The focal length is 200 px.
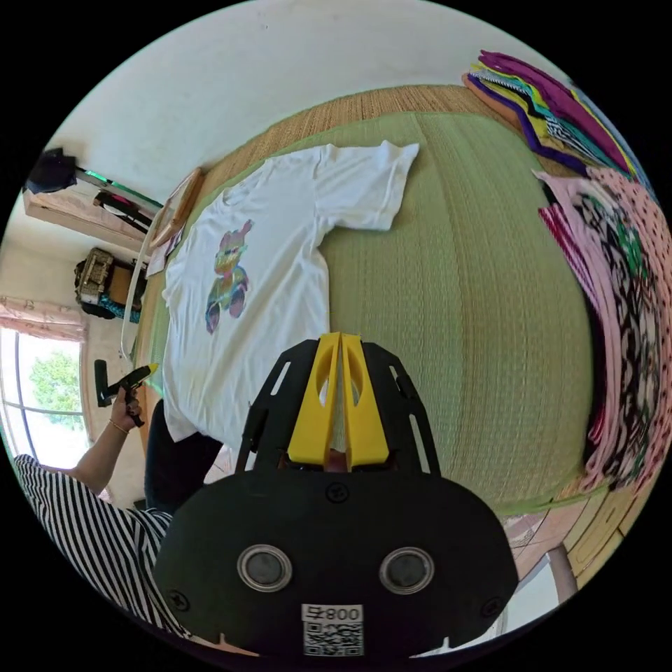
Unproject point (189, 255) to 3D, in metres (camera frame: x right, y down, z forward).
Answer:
(-0.482, -0.279, 0.492)

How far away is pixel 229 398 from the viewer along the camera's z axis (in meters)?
0.32

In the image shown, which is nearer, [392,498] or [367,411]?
[392,498]

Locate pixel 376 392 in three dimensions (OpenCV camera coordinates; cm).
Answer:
(1.6, 2.1, 8.0)

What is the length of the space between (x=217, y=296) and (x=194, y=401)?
24.6 centimetres

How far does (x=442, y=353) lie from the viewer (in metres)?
0.20

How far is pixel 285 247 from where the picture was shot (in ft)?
1.02

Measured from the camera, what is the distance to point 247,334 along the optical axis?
31.9 centimetres

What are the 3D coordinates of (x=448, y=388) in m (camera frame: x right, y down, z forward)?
(0.117, 0.049, 0.187)

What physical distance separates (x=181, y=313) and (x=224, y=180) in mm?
496

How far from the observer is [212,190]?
1.705 feet

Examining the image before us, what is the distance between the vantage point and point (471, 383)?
177mm

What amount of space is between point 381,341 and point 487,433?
6.39 inches

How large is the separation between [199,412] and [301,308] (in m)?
0.34

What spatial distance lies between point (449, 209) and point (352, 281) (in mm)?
170

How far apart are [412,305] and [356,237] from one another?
12.9cm

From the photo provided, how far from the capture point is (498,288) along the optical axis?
175 millimetres

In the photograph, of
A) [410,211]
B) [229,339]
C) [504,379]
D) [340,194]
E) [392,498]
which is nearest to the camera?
[392,498]

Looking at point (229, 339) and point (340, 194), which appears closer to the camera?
point (340, 194)

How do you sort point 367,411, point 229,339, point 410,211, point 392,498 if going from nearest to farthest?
point 392,498, point 367,411, point 410,211, point 229,339

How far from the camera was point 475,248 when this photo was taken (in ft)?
0.62

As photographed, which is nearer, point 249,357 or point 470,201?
point 470,201

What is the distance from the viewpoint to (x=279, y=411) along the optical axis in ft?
0.23
